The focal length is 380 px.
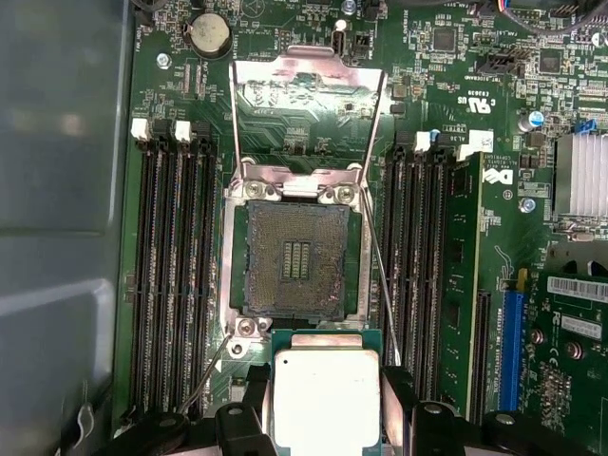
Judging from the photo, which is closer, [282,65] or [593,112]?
[282,65]

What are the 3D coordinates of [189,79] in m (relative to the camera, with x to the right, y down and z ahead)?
(-0.059, -0.079, 0.193)

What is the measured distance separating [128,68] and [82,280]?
10.8 centimetres

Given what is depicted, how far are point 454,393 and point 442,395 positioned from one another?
14 millimetres

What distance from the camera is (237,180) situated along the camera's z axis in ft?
0.615

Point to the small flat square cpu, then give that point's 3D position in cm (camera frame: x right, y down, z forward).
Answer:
[325, 393], at (0.8, 6.2, 14.4)

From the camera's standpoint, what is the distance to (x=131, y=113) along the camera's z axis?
0.191 meters

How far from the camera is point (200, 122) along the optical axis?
0.586 ft

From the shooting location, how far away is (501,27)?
198 mm

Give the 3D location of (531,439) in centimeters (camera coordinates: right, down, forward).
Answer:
(5.7, 5.2, 9.4)

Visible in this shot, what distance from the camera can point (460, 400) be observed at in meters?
0.168

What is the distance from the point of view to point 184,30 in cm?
19.2

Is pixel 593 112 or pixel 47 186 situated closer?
pixel 47 186

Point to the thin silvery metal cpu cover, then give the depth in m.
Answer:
[310, 66], 0.142 m

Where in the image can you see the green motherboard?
(166,85)

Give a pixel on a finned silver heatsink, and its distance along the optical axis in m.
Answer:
(581, 175), 0.186 m

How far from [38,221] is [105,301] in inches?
2.61

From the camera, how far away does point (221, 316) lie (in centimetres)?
19.0

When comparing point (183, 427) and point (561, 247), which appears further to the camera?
point (561, 247)

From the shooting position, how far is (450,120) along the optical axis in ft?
0.644

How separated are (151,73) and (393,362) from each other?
19.3cm
